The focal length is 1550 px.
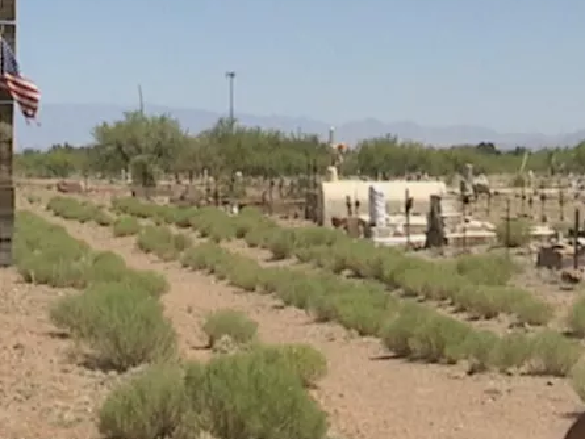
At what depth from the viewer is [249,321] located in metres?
17.9

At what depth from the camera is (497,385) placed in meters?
14.5

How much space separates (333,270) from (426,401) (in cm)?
1463

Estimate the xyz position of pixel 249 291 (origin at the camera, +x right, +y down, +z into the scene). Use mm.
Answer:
(-710, 1164, 25257)

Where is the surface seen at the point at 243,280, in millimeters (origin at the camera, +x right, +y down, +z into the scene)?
(-814, 1016, 25842)

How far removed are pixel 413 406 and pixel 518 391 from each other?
1.45 meters

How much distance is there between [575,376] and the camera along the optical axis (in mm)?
14305

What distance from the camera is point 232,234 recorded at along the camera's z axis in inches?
1507

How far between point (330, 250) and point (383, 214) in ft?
19.1

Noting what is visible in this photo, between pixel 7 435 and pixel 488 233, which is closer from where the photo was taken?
pixel 7 435

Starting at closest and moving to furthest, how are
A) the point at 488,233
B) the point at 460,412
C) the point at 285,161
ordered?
the point at 460,412
the point at 488,233
the point at 285,161

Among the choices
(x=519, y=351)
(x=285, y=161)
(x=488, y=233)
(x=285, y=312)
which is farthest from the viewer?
(x=285, y=161)

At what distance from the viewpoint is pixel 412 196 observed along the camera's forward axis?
39711mm

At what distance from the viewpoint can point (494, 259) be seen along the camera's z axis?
1038 inches

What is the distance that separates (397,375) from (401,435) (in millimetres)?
3726

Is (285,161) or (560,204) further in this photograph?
(285,161)

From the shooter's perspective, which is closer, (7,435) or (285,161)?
(7,435)

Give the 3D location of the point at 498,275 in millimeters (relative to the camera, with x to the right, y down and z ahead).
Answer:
(3214, 871, 24587)

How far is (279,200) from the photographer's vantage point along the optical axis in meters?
53.6

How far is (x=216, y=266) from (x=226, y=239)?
30.1 feet

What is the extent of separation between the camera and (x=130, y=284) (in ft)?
70.2

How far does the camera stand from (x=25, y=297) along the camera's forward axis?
21.9 metres

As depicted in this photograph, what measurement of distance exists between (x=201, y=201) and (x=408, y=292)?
35812 mm
